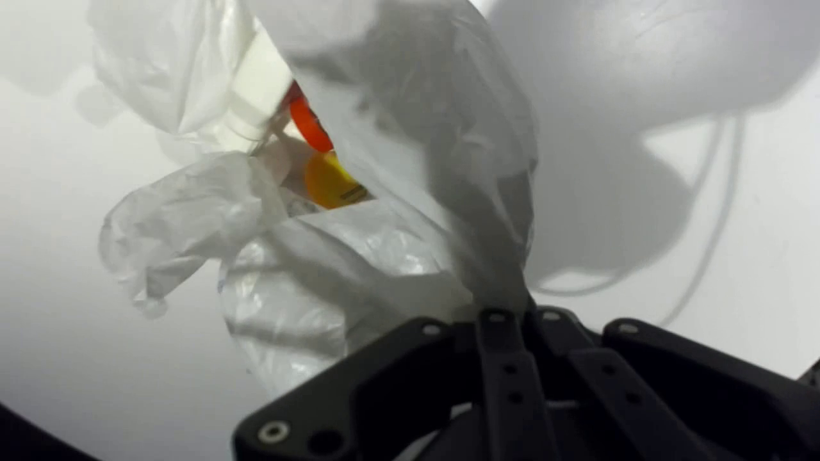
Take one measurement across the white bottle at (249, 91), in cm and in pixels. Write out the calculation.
Actual span ≈ 3.5 cm
Endpoints: (232, 83), (278, 106)
Span in the image = sqrt((278 - 232)^2 + (106 - 83)^2) = 51 px
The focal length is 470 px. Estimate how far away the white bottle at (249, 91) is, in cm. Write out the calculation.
Distance = focal length * actual span / span in the image = 470 * 3.5 / 51 = 32.3 cm
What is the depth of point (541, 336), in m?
0.120
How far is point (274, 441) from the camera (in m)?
0.084
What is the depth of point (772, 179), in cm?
39.4
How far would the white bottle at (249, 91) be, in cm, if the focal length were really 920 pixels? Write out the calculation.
Distance = focal length * actual span / span in the image = 920 * 3.5 / 51 = 63.1 cm
